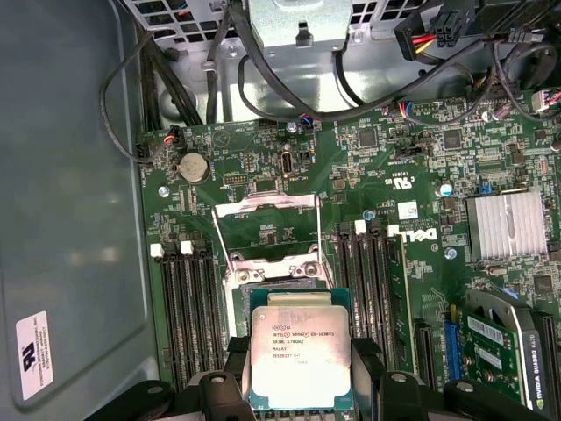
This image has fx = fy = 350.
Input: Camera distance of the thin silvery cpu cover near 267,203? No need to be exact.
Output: That's 24cm.
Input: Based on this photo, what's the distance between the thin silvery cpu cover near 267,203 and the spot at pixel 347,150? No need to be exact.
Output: Roughly 7cm.
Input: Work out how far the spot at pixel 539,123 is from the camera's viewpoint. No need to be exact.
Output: About 24cm.
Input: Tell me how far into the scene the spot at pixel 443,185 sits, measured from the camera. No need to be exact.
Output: Approximately 23cm.
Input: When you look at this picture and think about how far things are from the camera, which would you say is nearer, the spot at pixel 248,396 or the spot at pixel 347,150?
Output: The spot at pixel 248,396.
